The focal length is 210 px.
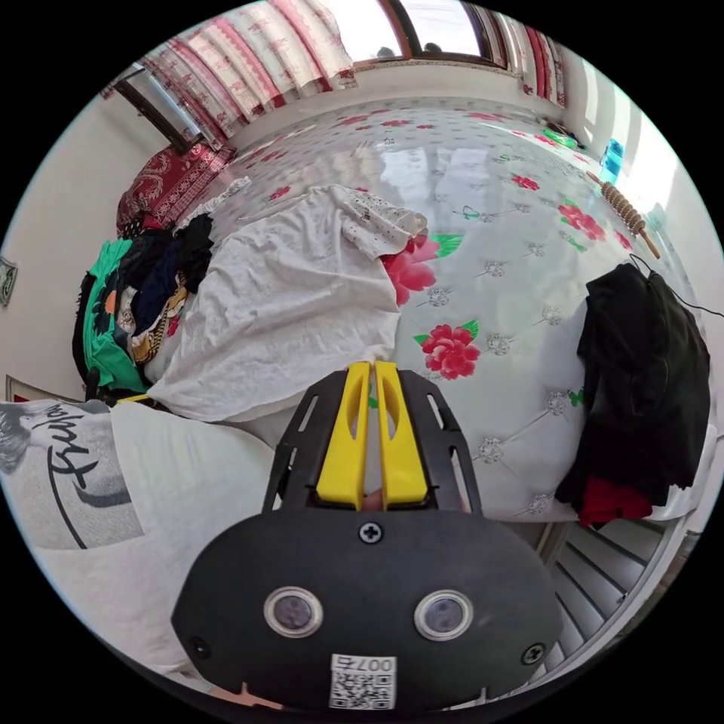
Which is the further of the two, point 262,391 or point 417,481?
point 262,391

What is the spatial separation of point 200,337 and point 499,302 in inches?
27.23

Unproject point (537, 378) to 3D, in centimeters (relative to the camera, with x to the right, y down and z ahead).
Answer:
(27.3, 1.4, 26.4)

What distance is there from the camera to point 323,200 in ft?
1.687

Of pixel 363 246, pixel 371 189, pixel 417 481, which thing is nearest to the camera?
pixel 417 481

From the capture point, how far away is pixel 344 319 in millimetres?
378

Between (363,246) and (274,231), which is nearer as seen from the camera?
(363,246)

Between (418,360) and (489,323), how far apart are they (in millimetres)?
137

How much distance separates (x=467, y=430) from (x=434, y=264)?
29.9 cm

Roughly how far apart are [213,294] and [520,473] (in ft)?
2.648

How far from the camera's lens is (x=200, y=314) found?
495mm

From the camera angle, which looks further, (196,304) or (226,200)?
(226,200)

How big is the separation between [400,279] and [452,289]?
0.099 metres

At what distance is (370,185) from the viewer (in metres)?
0.485

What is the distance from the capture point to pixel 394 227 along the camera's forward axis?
388 mm

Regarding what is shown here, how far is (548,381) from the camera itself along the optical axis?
0.845 feet

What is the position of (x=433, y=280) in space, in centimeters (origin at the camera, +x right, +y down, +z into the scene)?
(12.8, -16.1, 35.2)

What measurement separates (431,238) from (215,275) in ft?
2.020

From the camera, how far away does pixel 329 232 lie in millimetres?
457

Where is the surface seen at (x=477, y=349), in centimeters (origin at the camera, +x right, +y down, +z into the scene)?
(18.0, -3.2, 30.3)

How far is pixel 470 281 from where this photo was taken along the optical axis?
1.093 ft

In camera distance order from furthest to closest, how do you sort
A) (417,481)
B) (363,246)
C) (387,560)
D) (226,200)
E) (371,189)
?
(226,200) > (371,189) > (363,246) > (417,481) > (387,560)

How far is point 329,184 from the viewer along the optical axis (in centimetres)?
53.7
